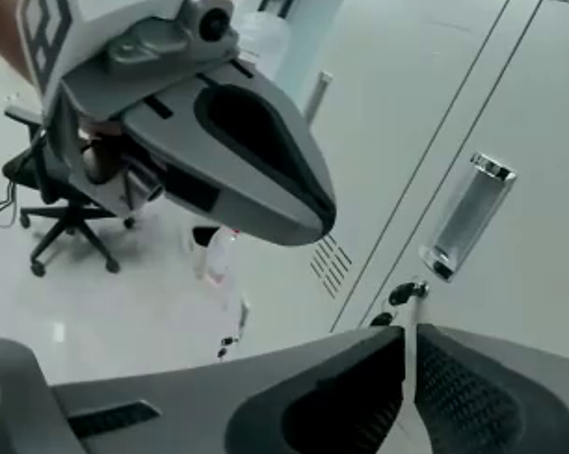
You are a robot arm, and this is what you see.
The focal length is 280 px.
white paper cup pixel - white paper cup not found
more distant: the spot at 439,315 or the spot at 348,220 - the spot at 348,220
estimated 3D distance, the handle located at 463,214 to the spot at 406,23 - 9.2 inches
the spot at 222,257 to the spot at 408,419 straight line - 53.4 inches
